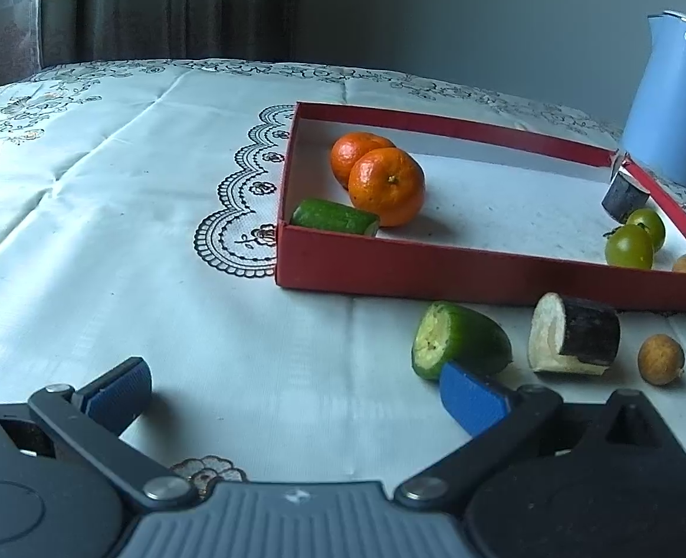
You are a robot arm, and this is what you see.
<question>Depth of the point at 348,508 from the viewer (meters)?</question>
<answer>0.059 m.</answer>
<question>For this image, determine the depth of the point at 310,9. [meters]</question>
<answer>1.125 m.</answer>
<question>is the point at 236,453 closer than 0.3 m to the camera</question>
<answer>Yes.</answer>
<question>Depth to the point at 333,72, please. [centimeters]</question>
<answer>54.2 cm.</answer>
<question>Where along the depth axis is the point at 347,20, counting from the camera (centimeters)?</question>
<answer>111.4 cm.</answer>
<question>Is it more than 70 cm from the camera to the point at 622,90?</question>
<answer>Yes.</answer>
